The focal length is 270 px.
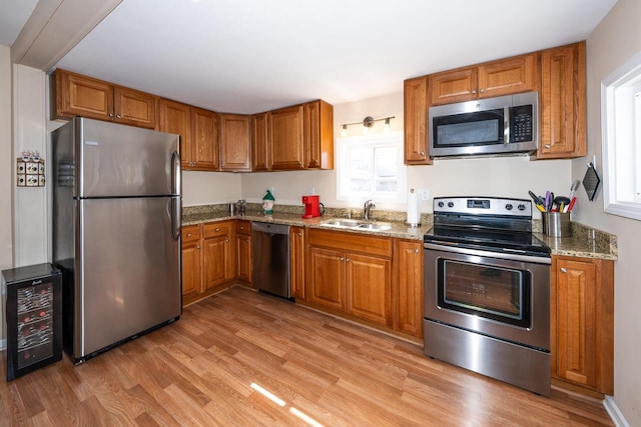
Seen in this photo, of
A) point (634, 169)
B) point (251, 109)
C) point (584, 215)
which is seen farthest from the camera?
point (251, 109)

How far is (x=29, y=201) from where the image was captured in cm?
224

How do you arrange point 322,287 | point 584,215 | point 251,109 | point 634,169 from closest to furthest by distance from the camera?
point 634,169 < point 584,215 < point 322,287 < point 251,109

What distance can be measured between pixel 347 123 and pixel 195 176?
7.00ft

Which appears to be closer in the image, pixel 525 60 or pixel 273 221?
pixel 525 60

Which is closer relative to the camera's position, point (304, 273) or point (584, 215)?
point (584, 215)

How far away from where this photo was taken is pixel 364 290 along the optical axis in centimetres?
250

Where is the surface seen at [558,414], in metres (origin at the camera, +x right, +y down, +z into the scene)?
(1.38, 1.17, 1.55)

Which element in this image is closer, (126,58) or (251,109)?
(126,58)

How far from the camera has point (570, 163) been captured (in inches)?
83.4

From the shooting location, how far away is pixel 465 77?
2.19 metres

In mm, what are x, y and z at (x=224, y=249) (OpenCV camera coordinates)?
(-1196, 451, 3346)

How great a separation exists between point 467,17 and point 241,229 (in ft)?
9.67

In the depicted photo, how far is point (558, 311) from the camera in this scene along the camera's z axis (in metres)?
1.67

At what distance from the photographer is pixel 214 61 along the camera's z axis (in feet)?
7.01

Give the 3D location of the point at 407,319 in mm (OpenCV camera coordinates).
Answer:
(732, 898, 2262)

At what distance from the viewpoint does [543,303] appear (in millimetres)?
1695

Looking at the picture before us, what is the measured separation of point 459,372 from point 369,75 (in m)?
2.51

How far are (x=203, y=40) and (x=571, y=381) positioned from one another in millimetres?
3249

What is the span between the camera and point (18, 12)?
1715 mm

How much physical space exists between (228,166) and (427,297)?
287 cm

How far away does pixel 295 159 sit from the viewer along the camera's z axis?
10.6 ft

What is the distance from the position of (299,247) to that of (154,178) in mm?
1504
